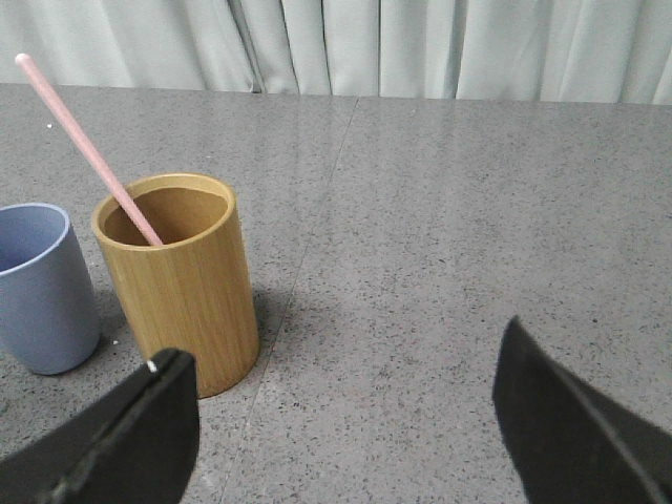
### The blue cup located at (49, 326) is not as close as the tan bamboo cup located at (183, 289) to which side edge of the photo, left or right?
right

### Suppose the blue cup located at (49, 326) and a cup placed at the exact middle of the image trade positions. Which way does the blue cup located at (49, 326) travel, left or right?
right

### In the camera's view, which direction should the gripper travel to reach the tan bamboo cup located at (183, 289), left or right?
left

